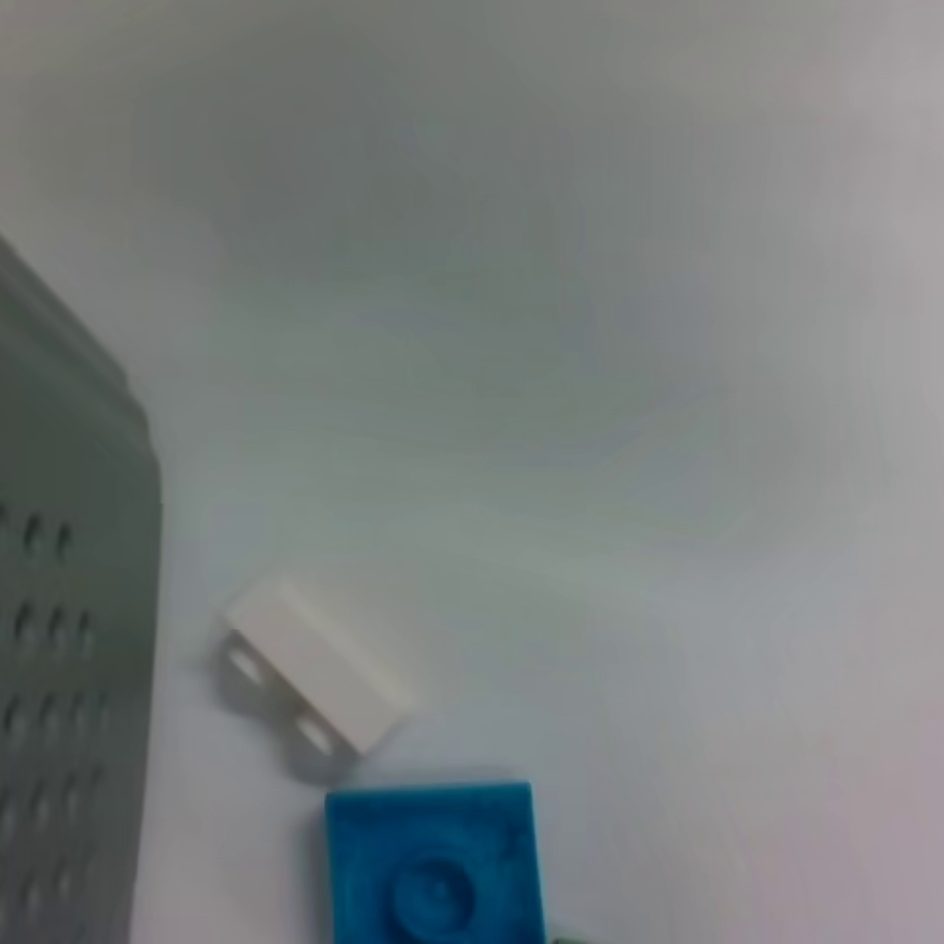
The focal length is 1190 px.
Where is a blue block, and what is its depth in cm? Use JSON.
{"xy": [433, 864], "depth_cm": 18.4}
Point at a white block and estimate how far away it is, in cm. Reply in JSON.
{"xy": [349, 693], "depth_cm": 18.4}
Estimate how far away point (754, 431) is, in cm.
19.4
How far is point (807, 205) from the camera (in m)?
0.198
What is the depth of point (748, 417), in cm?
19.4
